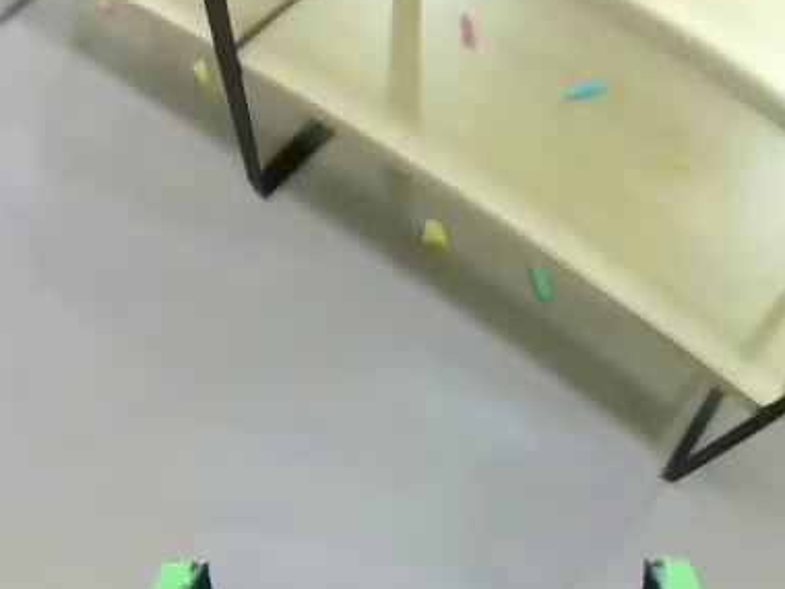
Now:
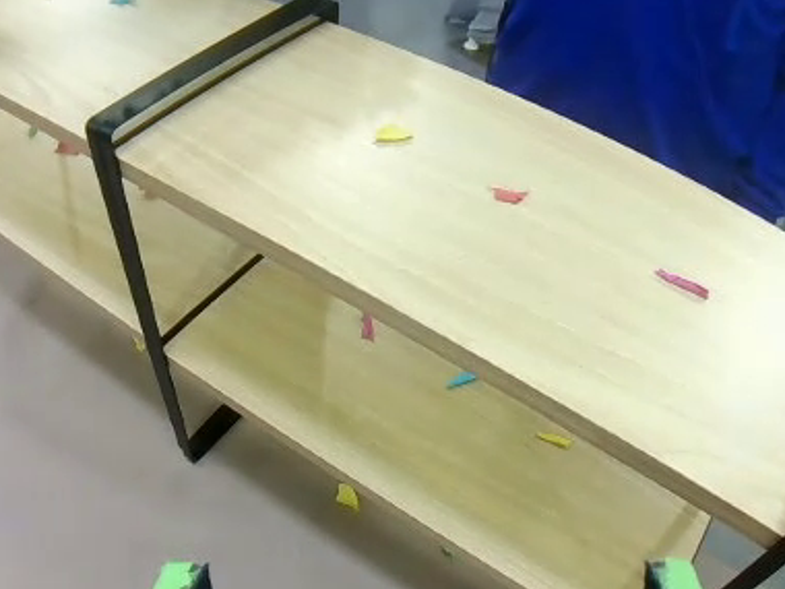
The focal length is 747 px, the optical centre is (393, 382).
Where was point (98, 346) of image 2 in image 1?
[158, 83]
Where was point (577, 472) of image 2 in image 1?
[703, 202]
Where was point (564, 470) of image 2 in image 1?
[690, 198]
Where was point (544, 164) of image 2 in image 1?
out of view
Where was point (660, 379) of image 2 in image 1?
out of view
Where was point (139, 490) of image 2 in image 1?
[204, 229]
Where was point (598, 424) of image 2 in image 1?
[779, 98]
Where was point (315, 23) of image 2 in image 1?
out of view
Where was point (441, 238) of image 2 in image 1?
out of view
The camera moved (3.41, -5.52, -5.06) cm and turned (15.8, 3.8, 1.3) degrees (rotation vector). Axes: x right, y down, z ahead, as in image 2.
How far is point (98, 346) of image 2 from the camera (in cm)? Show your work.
Match in image 1: (158, 83)
Lens distortion: too large to triangulate
Depth: about 72.9 cm
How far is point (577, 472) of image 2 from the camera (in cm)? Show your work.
Match in image 1: (703, 202)
Lens distortion: too large to triangulate
Depth: about 49.7 cm
